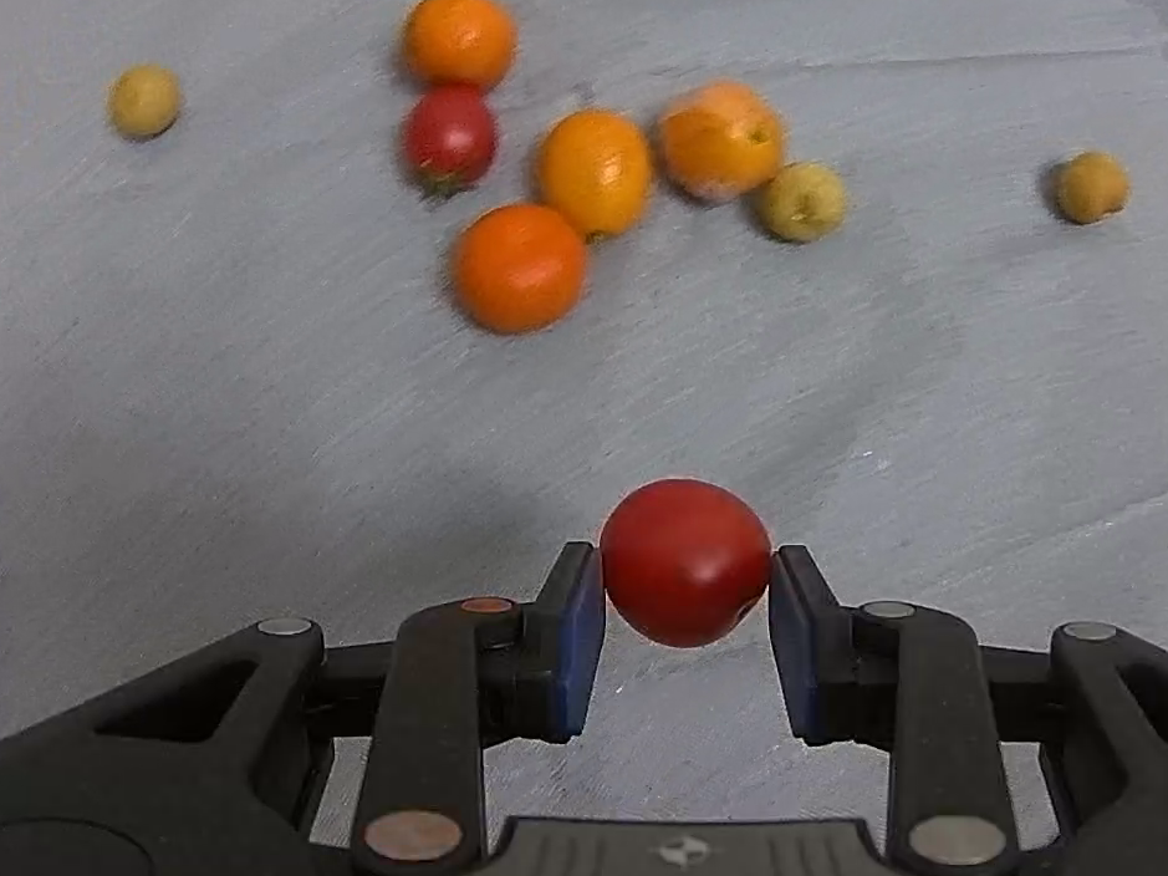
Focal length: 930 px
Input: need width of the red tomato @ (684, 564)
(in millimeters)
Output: 27 mm
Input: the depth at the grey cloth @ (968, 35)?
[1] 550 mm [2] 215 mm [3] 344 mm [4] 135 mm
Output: 3
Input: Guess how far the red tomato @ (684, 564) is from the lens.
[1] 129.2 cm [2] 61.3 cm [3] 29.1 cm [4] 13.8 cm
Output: 4
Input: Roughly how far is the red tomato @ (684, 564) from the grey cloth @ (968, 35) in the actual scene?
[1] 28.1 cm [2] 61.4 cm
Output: 1
